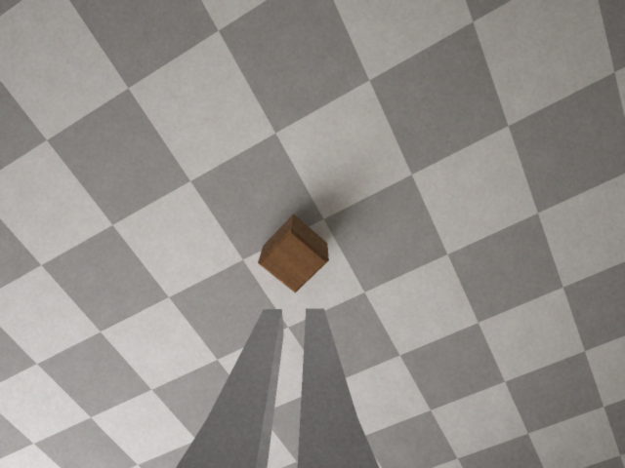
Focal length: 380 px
The range from the camera to the cube at pixel (294,253) is 21 centimetres.
The z-distance from the camera to the spot at (295,17) is 19 centimetres.
The 3D distance between the spot at (295,17) and the cube at pixel (294,253) comes to 12 centimetres.
Along the camera's viewing axis, the spot at (134,252) is 24 centimetres out.
